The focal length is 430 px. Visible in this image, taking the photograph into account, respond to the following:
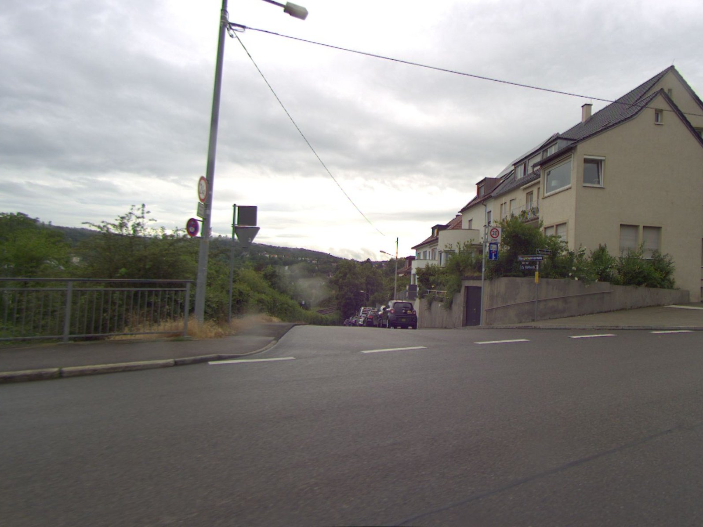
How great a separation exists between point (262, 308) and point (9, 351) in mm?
13826

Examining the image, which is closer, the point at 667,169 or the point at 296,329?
the point at 296,329

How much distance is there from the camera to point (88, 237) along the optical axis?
11.9m

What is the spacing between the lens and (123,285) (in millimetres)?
11111

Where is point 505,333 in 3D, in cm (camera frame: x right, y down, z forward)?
(387, 168, 1064)

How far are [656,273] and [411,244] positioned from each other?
1633 inches

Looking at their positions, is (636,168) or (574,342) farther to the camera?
(636,168)

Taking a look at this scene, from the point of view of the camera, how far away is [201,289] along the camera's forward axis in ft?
34.6

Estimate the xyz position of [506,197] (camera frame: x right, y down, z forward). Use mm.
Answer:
(11182, -4562, 30618)

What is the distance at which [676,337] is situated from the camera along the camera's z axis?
30.8ft

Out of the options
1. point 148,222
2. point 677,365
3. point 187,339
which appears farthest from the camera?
point 148,222

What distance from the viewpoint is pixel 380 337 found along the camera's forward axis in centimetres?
1026

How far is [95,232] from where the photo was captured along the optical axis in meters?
11.3

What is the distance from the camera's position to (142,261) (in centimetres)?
1109

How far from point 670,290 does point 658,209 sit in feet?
12.4

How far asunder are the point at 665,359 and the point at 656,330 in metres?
4.43

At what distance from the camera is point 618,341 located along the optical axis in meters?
9.19

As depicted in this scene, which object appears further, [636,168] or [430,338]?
[636,168]

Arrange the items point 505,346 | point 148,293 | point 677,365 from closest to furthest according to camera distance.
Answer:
point 677,365, point 505,346, point 148,293

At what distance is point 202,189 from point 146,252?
222cm

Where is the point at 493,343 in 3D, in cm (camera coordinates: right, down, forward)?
(299, 161, 893)

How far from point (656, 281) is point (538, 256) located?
5.84 m

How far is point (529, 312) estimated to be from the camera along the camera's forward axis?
17103 millimetres
